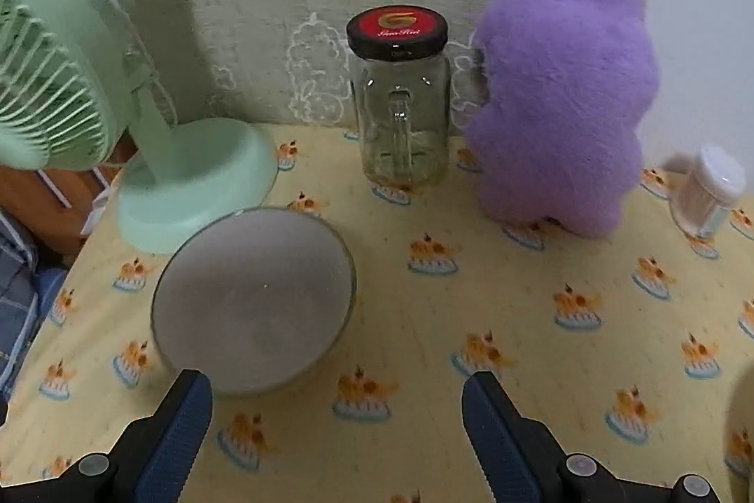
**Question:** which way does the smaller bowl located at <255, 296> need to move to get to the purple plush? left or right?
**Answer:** right

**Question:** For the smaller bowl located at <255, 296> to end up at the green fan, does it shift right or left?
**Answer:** left

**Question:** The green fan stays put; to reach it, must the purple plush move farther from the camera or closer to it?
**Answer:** closer

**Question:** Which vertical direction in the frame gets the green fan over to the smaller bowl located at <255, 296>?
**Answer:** down

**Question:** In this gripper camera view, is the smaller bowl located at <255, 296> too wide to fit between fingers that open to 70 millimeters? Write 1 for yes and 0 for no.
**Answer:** 1

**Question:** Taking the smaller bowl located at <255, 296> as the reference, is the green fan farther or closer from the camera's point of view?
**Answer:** closer

